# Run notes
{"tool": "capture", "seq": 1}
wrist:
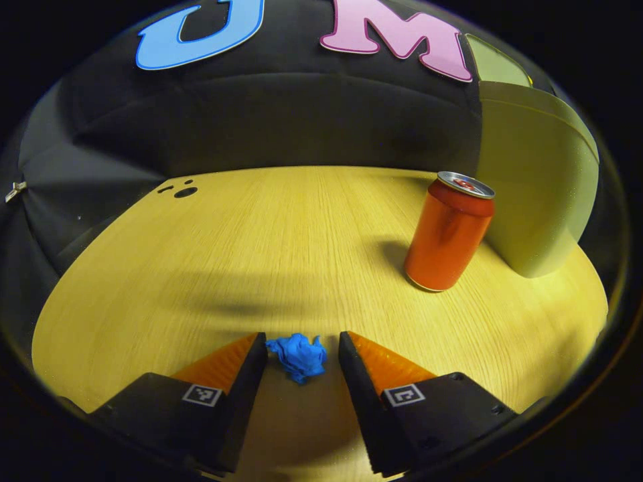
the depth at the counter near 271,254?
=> 8.9 in
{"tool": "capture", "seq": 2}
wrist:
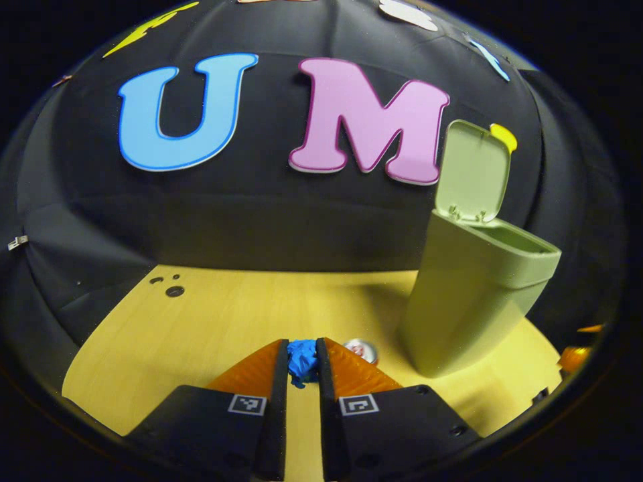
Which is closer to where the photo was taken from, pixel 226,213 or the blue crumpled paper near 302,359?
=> the blue crumpled paper near 302,359
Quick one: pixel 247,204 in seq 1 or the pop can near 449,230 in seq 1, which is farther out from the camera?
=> pixel 247,204 in seq 1
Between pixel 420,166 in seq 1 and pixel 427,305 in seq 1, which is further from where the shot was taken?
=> pixel 420,166 in seq 1
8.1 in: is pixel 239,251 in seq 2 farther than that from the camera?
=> yes
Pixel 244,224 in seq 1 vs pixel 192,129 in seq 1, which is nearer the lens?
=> pixel 244,224 in seq 1
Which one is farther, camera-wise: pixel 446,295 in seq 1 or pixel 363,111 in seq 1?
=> pixel 363,111 in seq 1
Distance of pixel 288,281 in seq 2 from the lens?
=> 22.6 in
